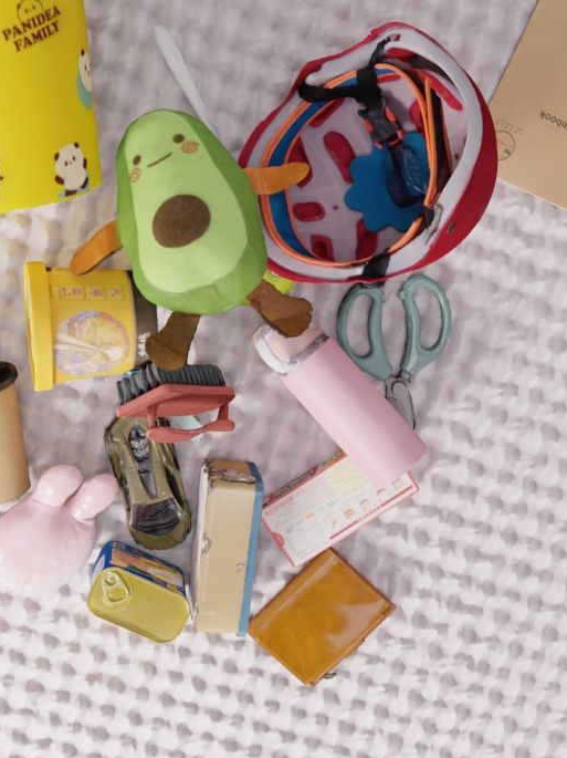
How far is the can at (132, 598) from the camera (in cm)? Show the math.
Edge pixels: (92, 572), (190, 614)
Actual size across the line of sight: about 11.0 cm
Size in pixels = sqrt((190 - 92)^2 + (614 - 572)^2) = 107 px
Focal length: about 1010 px
Depth = focal length * actual size / size in pixels = 1010 * 11.0 / 107 = 103.8 cm
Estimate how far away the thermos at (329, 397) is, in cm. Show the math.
Edge pixels: (265, 325), (399, 478)
Actual size across the line of sight: about 19.9 cm
Size in pixels = sqrt((399 - 265)^2 + (478 - 325)^2) = 203 px
Depth = focal length * actual size / size in pixels = 1010 * 19.9 / 203 = 99.0 cm
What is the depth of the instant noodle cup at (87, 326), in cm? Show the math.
Edge pixels: (39, 261), (39, 391)
Actual size across the line of sight: about 12.1 cm
Size in pixels = 391 - 261 = 130 px
Depth = focal length * actual size / size in pixels = 1010 * 12.1 / 130 = 94.0 cm
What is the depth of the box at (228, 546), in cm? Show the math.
Edge pixels: (234, 460), (218, 633)
Actual size across the line of sight: about 17.8 cm
Size in pixels = sqrt((234 - 218)^2 + (633 - 460)^2) = 174 px
Depth = focal length * actual size / size in pixels = 1010 * 17.8 / 174 = 103.3 cm
